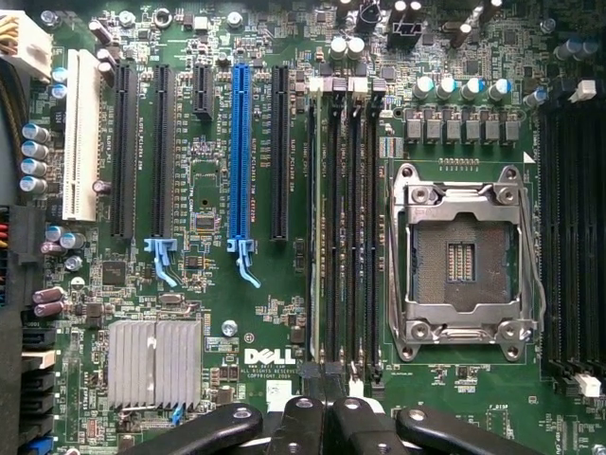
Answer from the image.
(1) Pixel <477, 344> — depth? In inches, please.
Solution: 7.7
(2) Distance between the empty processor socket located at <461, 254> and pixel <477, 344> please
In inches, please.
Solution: 1.9
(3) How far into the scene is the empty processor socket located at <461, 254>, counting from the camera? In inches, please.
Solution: 7.7
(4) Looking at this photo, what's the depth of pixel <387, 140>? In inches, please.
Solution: 7.9
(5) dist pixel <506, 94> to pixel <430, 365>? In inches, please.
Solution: 5.9
